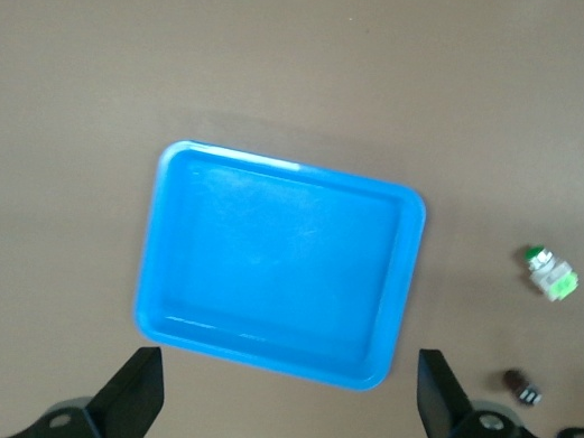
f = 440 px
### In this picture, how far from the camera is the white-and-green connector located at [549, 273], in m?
0.506 m

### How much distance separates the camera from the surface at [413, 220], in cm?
52.0 cm

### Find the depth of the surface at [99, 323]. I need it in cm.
61.5 cm

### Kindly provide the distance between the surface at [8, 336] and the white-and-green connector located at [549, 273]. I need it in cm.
72.7 cm

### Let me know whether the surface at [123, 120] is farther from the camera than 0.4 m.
Yes

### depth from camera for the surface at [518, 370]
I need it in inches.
21.7 in

